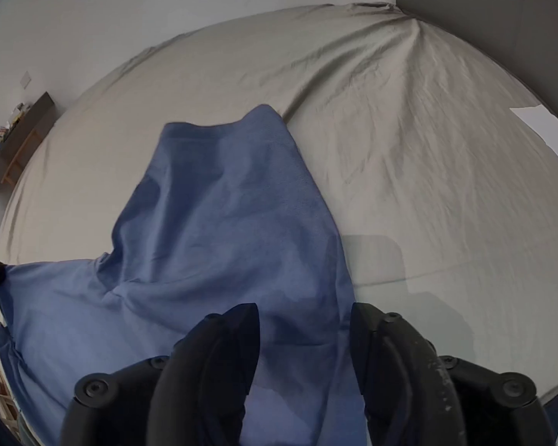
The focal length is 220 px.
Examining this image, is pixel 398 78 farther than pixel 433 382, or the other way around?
pixel 398 78

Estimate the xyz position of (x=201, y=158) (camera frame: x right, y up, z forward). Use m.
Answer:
(-0.073, 0.058, 0.190)

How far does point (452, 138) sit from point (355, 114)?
10.4 centimetres

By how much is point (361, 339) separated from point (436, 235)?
8.6 centimetres

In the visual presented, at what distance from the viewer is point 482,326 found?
87 millimetres

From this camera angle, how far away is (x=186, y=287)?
0.182 meters

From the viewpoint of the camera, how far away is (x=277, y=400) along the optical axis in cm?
12.4

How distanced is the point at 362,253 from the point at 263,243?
0.282 feet

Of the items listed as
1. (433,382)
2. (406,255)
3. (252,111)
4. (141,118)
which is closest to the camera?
(433,382)

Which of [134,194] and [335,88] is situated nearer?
[134,194]

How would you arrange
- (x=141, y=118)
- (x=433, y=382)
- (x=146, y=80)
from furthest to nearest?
1. (x=146, y=80)
2. (x=141, y=118)
3. (x=433, y=382)

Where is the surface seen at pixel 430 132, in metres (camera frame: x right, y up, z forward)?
(0.146, 0.088, 0.165)

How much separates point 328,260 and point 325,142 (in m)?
0.105

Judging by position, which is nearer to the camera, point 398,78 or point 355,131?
point 355,131

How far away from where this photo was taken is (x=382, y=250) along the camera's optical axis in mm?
129

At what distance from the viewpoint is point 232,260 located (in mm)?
184

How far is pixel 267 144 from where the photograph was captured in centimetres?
18.3

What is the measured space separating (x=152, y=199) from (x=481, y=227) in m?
0.279

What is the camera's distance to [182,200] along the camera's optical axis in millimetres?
173

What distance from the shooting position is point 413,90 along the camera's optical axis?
0.202m

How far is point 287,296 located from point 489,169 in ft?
0.708

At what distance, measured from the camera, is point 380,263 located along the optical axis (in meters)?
0.125

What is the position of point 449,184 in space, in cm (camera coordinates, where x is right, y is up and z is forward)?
(13.6, 3.0, 13.7)
